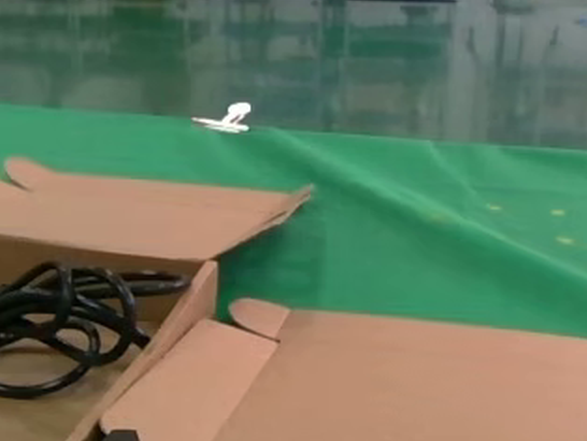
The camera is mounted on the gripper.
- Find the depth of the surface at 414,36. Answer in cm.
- ~407.5 centimetres
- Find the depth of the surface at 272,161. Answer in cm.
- ~76.9 centimetres
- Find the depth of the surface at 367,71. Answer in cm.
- ~349.7 centimetres
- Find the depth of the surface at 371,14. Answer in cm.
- ~457.3 centimetres
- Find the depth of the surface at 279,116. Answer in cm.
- ~293.9 centimetres
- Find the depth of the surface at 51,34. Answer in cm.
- ~412.2 centimetres
